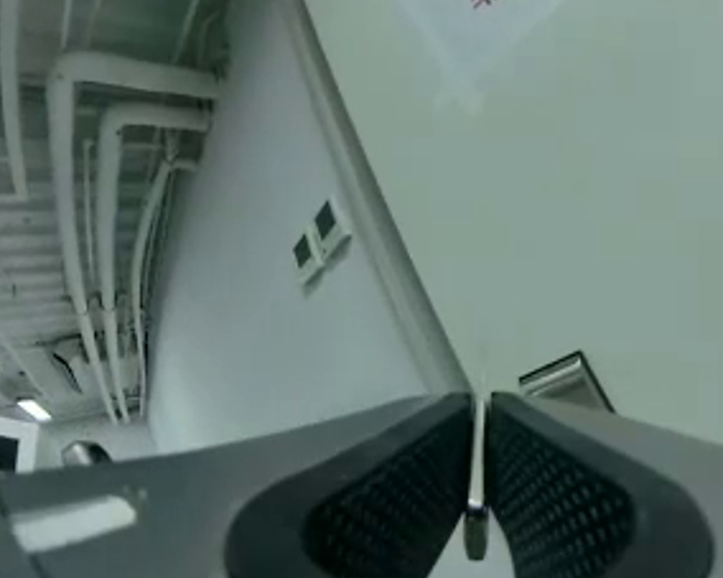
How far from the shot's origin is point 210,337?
1.43m

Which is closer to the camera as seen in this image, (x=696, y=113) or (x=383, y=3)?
(x=696, y=113)

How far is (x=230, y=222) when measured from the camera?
3.637ft

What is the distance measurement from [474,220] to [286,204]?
1.767 feet

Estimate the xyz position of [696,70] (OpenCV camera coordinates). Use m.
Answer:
(0.232, -0.152, 0.174)

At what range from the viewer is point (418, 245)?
40.6 centimetres

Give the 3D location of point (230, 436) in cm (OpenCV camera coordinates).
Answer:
(-49.1, 54.1, 146.2)

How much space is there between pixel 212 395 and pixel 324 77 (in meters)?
1.31

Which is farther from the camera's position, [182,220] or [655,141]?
[182,220]

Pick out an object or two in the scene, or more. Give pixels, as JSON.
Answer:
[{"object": "key", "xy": [477, 477]}]

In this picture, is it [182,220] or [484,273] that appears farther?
[182,220]

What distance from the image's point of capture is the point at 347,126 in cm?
58.0

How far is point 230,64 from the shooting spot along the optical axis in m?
1.06

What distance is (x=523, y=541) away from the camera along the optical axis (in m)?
0.09

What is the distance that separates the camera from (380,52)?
41.8cm

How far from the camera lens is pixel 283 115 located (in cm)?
77.7

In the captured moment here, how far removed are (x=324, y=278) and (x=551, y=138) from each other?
1.662ft

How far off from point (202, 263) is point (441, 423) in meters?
1.42
